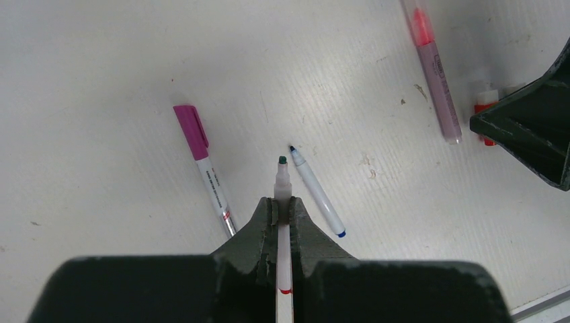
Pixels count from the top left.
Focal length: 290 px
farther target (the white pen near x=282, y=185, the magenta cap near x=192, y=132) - the magenta cap
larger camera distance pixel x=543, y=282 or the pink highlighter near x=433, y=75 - pixel x=543, y=282
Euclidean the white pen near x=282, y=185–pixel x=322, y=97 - 10.8 cm
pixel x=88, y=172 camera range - 22.1 cm
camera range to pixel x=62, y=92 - 20.7 cm
